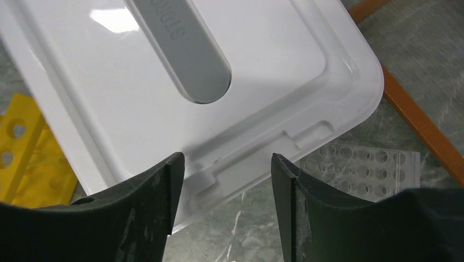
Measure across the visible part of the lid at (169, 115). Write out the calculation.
Real size ≈ 22.2 cm
Edge pixels: (44, 115), (369, 115)
Apparent size = 369 - 44 = 325 px
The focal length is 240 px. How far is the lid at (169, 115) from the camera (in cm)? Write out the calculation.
Distance from the camera = focal length · real size / apparent size = 240 · 22.2 / 325 = 16.4 cm
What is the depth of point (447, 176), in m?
0.282
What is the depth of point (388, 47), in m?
0.310
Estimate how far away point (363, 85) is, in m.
0.166
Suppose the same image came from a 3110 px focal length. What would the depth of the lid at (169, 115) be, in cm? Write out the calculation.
Distance from the camera = focal length · real size / apparent size = 3110 · 22.2 / 325 = 212.4 cm
